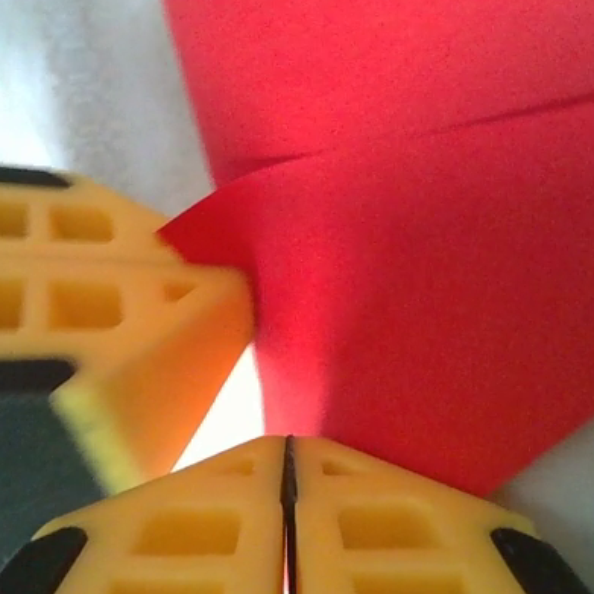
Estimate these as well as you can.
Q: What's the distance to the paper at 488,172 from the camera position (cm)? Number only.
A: 6.3
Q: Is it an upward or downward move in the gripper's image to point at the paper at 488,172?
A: up
